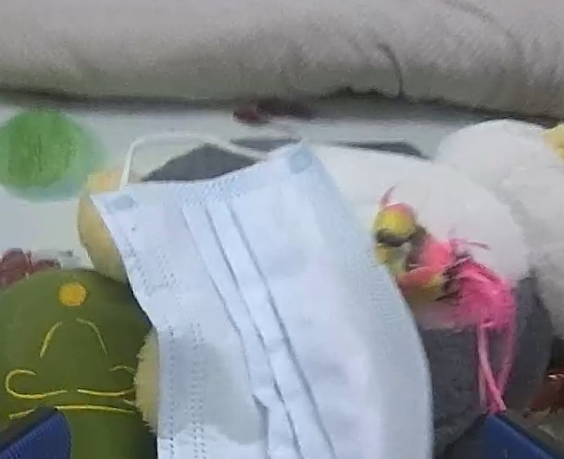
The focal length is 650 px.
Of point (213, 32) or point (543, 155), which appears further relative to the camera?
point (213, 32)

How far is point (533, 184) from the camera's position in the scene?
30.5 cm

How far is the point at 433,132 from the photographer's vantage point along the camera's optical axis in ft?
1.70

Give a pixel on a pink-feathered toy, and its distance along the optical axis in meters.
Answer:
[440, 263], 0.228 meters

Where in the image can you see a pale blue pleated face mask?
[272, 345]

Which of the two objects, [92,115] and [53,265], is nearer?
[53,265]

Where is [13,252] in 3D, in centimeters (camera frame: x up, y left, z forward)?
(-1.2, 15.7, 35.6)

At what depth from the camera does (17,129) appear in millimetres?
441

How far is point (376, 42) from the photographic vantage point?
482 mm

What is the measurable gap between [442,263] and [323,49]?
0.29 m

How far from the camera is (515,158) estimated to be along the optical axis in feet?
1.03

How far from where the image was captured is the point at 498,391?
0.27 m

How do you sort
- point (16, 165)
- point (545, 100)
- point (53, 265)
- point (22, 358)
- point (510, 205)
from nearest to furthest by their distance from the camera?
point (22, 358) → point (510, 205) → point (53, 265) → point (16, 165) → point (545, 100)

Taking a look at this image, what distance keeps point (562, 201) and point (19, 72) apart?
1.251 feet

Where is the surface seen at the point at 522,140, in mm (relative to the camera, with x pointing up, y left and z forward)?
(48, -126, 322)

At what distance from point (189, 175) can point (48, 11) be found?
0.26 metres

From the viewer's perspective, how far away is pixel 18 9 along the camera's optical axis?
0.46m

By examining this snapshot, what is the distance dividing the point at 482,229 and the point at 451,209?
0.055 ft

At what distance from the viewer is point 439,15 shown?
0.52 metres
